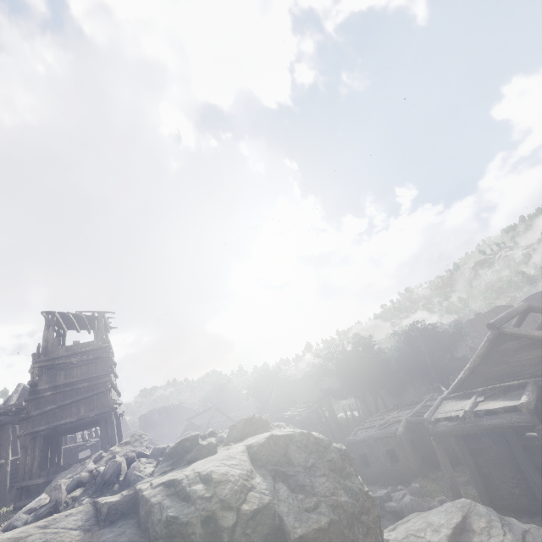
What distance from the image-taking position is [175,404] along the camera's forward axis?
67125 mm

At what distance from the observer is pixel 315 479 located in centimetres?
650

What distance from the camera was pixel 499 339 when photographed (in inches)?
518

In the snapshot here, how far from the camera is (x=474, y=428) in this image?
12.1 metres

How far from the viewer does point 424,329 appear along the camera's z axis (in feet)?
109

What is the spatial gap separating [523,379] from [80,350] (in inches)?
876

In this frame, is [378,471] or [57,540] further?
[378,471]

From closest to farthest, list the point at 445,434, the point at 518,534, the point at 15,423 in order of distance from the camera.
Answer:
the point at 518,534 → the point at 445,434 → the point at 15,423

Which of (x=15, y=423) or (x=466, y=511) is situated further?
(x=15, y=423)

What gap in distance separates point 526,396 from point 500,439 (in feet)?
11.7

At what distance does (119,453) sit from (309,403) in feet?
94.1

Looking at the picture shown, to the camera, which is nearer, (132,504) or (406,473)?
(132,504)

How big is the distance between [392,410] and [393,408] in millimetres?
227

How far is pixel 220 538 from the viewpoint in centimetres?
464

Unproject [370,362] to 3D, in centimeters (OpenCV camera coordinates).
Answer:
(1415, 1306, 3853)

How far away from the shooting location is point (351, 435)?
2303 centimetres

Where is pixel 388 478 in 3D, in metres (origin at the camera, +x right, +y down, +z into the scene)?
(8.41, 14.91, 19.44)

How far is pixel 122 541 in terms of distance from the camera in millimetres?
5129

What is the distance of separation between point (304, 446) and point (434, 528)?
7526mm

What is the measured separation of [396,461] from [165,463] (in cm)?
2139

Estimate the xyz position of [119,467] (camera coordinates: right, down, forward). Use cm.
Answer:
(-413, 536, 741)

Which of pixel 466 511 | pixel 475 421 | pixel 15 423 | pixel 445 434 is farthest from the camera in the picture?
pixel 15 423

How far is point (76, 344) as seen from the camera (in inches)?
593
